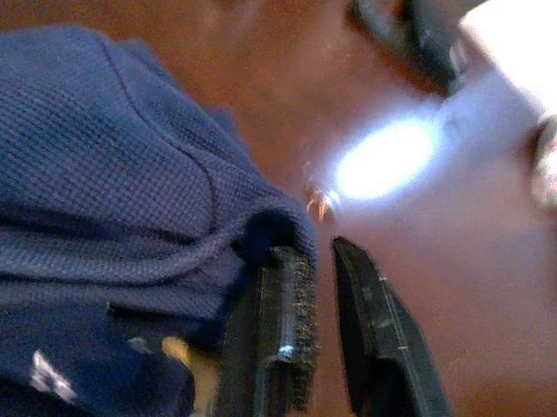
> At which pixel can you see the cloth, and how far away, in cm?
(130, 175), 9 cm
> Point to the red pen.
There isn't a red pen in this view.
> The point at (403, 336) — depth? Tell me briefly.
7 cm.
